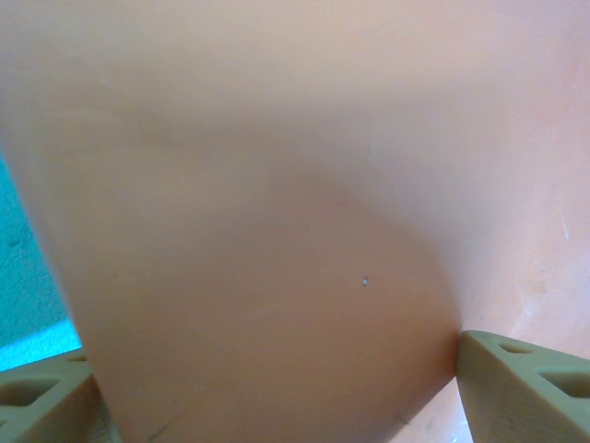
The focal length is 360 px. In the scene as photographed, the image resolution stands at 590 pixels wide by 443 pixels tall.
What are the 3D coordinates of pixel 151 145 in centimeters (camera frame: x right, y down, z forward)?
(-2.7, -1.4, 7.0)

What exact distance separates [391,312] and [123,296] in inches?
2.44

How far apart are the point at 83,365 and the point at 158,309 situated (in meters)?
0.021

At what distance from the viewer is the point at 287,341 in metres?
0.083

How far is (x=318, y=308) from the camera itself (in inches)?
3.32

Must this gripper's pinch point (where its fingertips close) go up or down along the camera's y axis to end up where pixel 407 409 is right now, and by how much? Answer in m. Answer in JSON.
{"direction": "down", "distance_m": 0.018}

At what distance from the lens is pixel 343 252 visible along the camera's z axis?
0.084 m

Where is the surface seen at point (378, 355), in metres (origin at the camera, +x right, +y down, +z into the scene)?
(0.022, 0.035, 0.091)

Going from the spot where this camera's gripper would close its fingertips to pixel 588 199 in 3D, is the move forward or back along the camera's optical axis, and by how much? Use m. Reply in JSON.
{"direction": "forward", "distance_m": 0.023}

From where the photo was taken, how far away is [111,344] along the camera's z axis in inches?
2.83

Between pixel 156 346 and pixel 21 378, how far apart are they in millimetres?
27

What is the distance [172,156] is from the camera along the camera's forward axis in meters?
0.071

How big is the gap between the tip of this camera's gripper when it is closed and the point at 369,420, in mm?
27

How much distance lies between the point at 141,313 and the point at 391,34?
0.268 feet

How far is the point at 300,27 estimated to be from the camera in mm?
74

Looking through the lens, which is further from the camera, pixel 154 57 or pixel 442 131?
pixel 442 131

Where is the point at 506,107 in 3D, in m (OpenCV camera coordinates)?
(0.060, -0.031, 0.100)

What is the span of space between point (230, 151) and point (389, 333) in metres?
0.059

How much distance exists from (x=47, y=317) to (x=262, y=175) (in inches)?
2.95

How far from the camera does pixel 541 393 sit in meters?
0.062

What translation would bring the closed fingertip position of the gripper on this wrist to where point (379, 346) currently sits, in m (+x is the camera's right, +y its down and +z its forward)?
(0.021, -0.002, -0.004)

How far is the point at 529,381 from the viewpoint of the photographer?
65 millimetres

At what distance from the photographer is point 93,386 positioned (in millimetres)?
73
